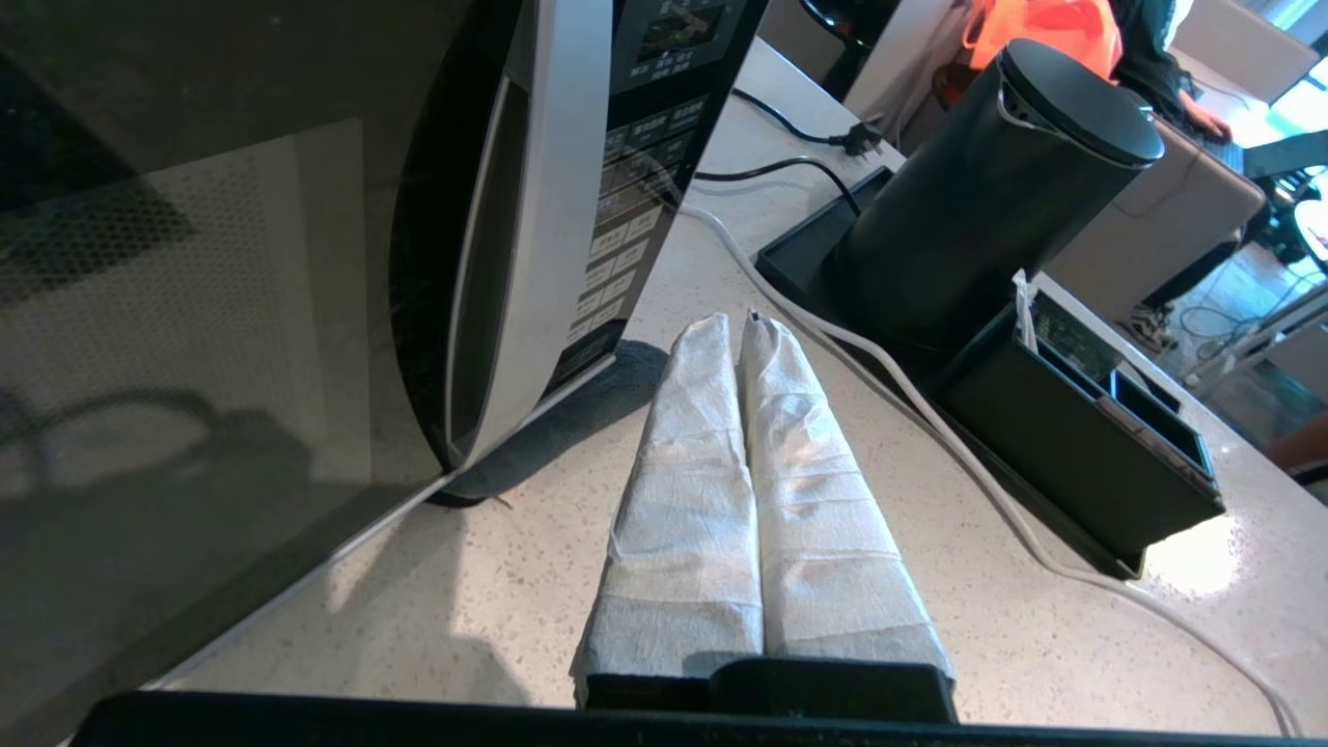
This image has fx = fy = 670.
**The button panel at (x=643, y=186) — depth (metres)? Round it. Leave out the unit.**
0.26

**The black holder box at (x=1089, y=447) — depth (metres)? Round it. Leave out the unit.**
0.44

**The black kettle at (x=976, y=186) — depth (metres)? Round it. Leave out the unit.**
0.42

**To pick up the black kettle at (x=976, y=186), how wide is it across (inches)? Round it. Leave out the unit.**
5

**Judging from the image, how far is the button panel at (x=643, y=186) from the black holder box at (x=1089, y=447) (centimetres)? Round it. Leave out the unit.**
36

